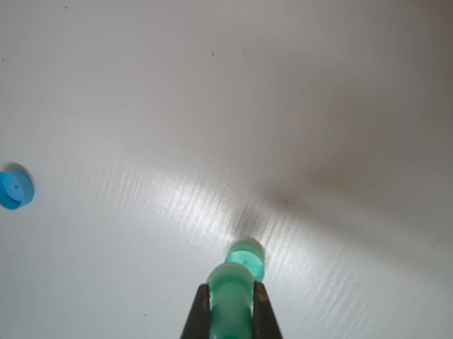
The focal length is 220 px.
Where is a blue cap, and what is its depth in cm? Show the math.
Position in the image: (13, 190)
Endpoints: (9, 170), (15, 208)
Size in pixels = √((15 − 9)² + (208 − 170)²) = 38 px
True size ≈ 2.5 cm
Depth = focal length × true size ÷ size in pixels = 220 × 2.5 ÷ 38 = 14.5 cm
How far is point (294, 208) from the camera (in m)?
0.134
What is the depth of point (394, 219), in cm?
12.7
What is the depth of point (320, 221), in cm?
13.3
